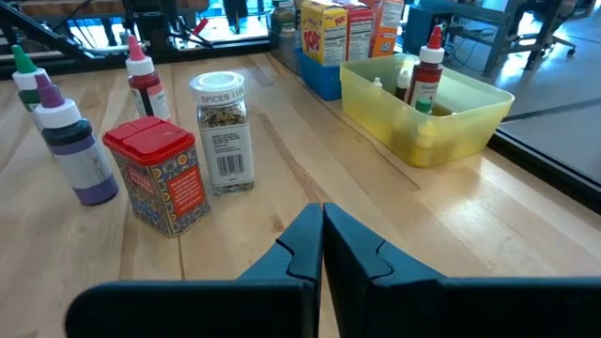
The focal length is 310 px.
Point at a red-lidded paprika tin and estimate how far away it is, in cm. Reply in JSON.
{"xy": [158, 175], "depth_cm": 22.1}
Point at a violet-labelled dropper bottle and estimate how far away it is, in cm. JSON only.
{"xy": [73, 153], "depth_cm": 25.5}
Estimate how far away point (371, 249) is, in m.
0.07
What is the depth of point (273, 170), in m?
0.33
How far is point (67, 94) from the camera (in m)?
0.50
